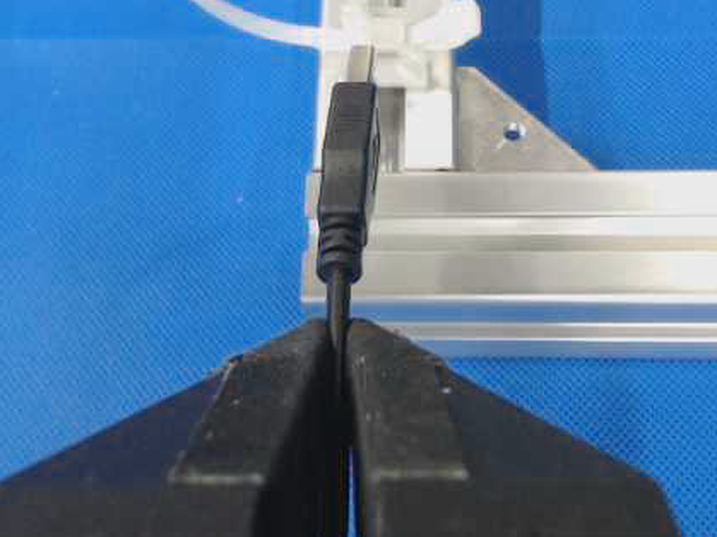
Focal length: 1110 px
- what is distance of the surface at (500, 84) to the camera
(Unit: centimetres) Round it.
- About 27 cm from the camera.
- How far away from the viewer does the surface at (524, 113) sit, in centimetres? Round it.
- Its depth is about 24 cm.
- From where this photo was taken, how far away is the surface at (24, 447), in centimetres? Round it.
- Its depth is about 23 cm.
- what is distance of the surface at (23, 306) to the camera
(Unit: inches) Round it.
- Depth: 10 in.
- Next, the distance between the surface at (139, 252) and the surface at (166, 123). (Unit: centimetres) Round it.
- Estimated: 4 cm.
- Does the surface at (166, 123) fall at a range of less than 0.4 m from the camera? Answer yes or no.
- Yes
